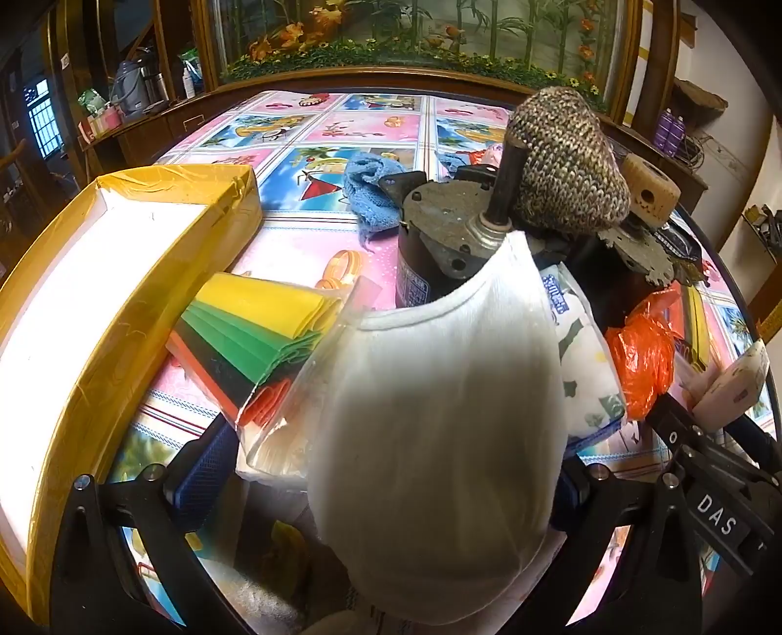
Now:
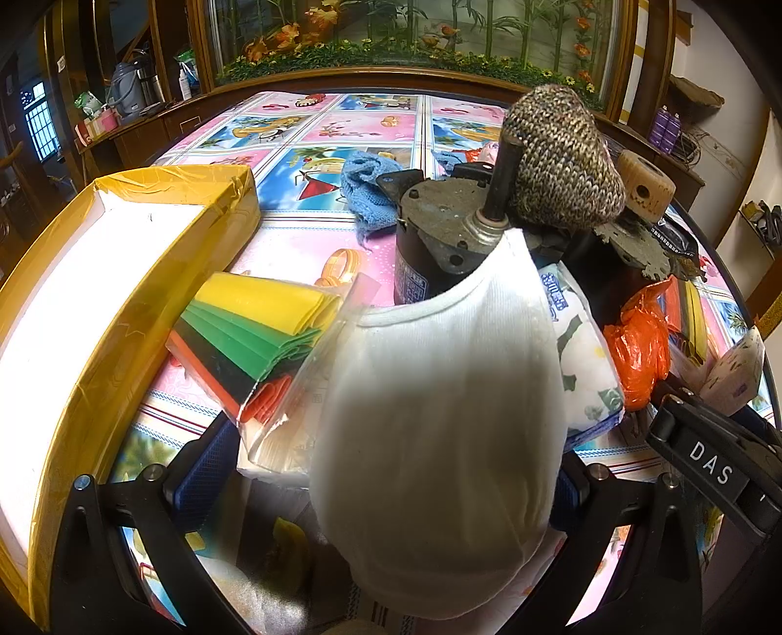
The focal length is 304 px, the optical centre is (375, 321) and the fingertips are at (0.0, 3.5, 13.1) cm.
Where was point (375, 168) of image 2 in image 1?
[378, 169]
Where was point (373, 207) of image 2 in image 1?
[375, 208]
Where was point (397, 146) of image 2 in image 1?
[401, 147]
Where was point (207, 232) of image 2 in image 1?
[209, 232]
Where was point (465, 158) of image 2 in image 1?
[469, 160]
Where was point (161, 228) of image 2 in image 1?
[162, 227]
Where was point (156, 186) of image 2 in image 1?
[158, 185]
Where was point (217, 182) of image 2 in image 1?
[219, 182]
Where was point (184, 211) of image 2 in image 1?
[186, 210]
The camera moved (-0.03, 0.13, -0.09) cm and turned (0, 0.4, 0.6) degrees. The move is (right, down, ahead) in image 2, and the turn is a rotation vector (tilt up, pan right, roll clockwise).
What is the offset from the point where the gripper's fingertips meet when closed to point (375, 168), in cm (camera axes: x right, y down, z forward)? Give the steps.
Match in image 1: (378, 169)
Lens distortion: small
With the camera's turn undone = (378, 169) rotated by (0, -0.4, -0.6) degrees = (374, 169)
Shift in x = 374 - 375 = -1 px, too small to triangulate
Depth ≈ 14.4 cm
Right of the camera ≈ 0.0 cm
Down from the camera ≈ -8.0 cm
From the fingertips = (right, down, depth) - fingertips = (0.0, -8.0, 14.4) - (0.0, 3.5, 13.1) = (0.0, -11.5, 1.3) cm
If I closed now, would that point be between the fingertips? no
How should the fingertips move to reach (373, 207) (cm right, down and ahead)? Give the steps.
Match in image 1: (375, 208)
Lens distortion: small
With the camera's turn undone = (375, 208) rotated by (0, -0.4, -0.6) degrees = (372, 208)
Shift in x = 372 - 373 = -1 px, too small to triangulate
Depth ≈ 15.9 cm
Right of the camera ≈ -0.1 cm
Down from the camera ≈ -6.3 cm
From the fingertips = (right, down, depth) - fingertips = (-0.1, -6.3, 15.9) - (0.0, 3.5, 13.1) = (-0.1, -9.8, 2.8) cm
If I closed now, would that point be between the fingertips? no
